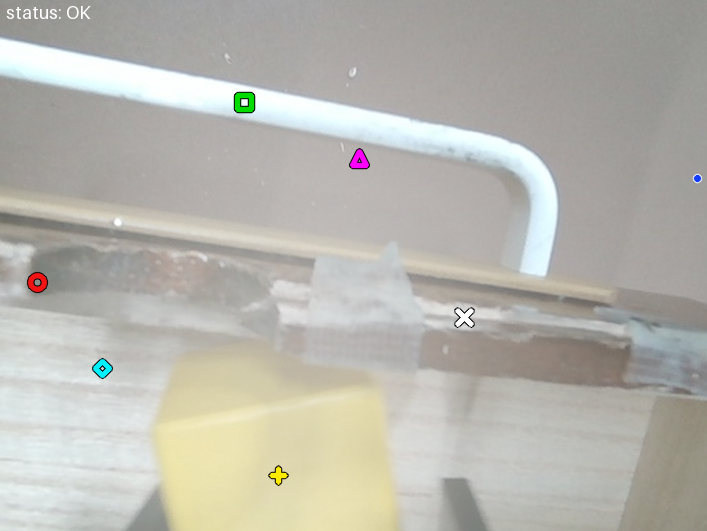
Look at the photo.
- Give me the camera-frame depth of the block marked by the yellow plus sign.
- 0.121 m
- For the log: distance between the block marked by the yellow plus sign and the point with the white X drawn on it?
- 0.053 m
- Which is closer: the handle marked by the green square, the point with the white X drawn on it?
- The point with the white X drawn on it
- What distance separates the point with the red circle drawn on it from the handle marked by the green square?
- 0.055 m
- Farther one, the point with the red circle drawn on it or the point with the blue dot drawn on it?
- The point with the blue dot drawn on it
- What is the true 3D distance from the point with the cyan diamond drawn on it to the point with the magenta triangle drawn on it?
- 0.155 m
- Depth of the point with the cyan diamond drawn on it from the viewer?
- 0.160 m
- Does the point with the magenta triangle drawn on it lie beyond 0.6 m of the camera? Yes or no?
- No
